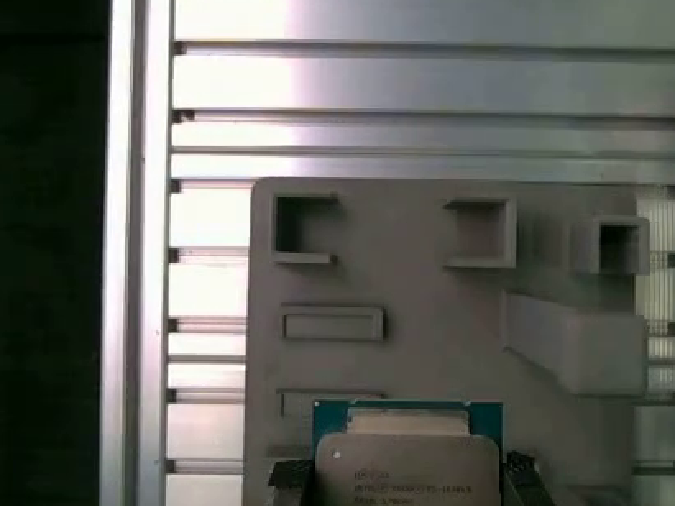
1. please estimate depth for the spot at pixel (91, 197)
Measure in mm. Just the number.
1212
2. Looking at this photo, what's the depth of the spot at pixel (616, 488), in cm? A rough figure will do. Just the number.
36
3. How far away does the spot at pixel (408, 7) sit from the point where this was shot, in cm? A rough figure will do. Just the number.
37
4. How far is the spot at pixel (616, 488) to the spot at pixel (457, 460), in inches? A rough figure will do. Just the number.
10
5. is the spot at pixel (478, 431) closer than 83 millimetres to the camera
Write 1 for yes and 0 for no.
0
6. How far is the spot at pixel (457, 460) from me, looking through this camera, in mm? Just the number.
150
